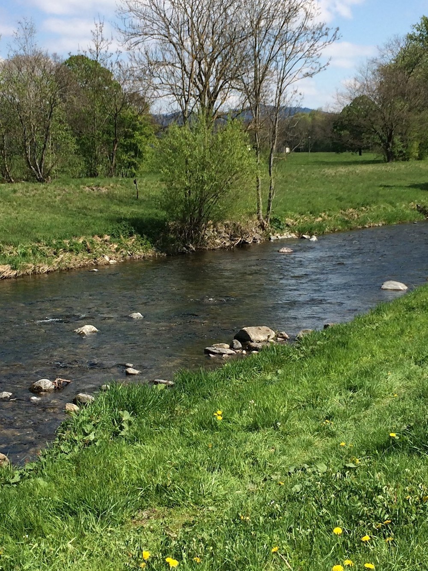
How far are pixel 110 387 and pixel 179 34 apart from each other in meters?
27.5

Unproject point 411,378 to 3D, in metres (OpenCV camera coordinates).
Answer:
(2.80, 1.32, 7.33)

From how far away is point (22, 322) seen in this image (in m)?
14.3

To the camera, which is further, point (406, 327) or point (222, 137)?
point (222, 137)

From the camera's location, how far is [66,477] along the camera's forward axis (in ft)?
17.5

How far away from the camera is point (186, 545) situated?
3975 millimetres

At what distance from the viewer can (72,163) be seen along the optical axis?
4284cm

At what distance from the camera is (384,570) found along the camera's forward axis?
3.32 metres

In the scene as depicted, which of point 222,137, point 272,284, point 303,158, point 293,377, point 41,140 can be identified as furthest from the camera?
point 303,158

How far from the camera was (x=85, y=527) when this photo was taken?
14.7 feet

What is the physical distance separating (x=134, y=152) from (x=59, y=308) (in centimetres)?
3477

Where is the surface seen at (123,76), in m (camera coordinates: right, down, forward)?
(-7.55, -17.35, 42.94)

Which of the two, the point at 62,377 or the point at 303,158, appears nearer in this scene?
the point at 62,377

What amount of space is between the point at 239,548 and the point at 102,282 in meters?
16.3

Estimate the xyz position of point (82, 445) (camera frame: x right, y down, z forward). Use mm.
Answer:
(-1627, 1988, 6418)

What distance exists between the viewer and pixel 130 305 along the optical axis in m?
15.9

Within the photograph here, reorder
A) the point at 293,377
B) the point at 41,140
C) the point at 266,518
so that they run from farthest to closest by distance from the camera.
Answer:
1. the point at 41,140
2. the point at 293,377
3. the point at 266,518

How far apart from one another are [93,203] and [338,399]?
2599cm

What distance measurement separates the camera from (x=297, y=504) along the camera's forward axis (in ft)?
14.2

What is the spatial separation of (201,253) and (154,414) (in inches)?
755

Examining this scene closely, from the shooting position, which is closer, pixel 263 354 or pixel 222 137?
pixel 263 354

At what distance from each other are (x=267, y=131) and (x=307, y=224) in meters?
6.14

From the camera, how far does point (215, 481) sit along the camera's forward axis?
4992 mm
